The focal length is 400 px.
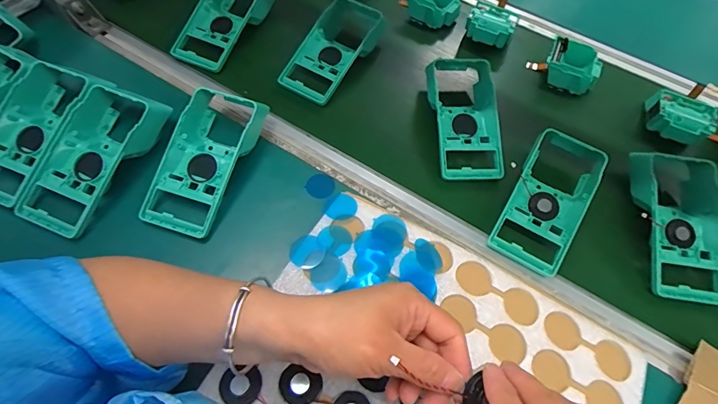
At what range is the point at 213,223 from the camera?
456mm

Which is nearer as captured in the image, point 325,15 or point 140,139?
point 140,139

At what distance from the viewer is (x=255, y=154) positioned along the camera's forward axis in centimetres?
51.4

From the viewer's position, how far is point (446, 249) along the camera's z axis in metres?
0.399

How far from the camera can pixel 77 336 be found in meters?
0.264

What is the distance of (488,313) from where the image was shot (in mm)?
365

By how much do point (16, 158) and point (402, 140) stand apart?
48.6cm

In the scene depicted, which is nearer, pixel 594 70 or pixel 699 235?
pixel 699 235

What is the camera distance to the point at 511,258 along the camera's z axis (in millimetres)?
457

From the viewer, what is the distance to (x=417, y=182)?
562 mm

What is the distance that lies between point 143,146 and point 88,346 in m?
0.287

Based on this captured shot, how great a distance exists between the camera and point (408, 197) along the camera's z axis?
1.633 feet

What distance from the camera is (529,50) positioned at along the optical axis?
662 millimetres

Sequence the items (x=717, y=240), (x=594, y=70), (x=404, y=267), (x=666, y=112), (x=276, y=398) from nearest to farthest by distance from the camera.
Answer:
(x=276, y=398) < (x=404, y=267) < (x=717, y=240) < (x=666, y=112) < (x=594, y=70)

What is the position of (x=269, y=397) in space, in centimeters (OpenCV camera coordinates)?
(-7.3, 15.9, 32.7)

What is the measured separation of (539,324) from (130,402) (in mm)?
325

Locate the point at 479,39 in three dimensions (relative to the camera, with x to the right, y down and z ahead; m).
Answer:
(0.195, -0.263, 0.648)

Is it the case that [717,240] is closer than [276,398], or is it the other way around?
[276,398]

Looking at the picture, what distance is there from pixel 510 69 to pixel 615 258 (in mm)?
325

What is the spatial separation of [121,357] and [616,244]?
1.764ft

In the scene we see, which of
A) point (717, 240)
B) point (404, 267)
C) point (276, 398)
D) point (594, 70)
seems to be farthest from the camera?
point (594, 70)

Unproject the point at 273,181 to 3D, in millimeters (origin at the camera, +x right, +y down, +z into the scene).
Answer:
(-105, -25, 493)

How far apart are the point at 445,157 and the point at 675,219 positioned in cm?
28.2
